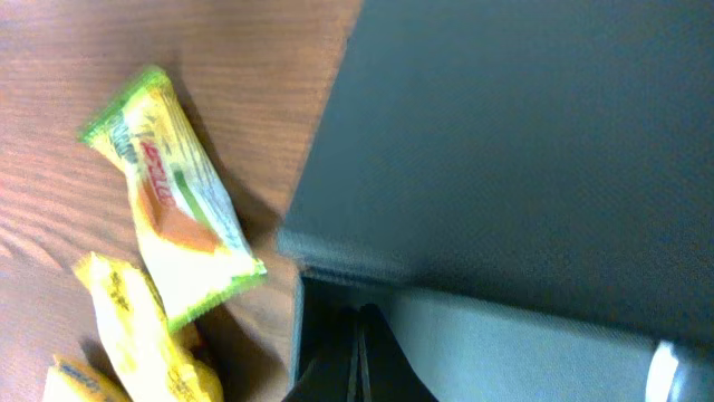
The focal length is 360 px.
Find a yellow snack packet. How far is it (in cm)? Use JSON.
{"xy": [202, 264], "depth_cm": 15.2}
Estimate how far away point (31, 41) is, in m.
0.24
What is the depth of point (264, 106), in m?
0.17
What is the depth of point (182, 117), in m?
0.18
